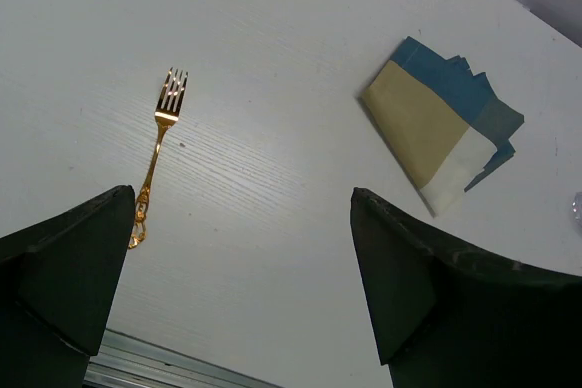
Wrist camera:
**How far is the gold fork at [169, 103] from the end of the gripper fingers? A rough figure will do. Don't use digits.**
thirty-three centimetres

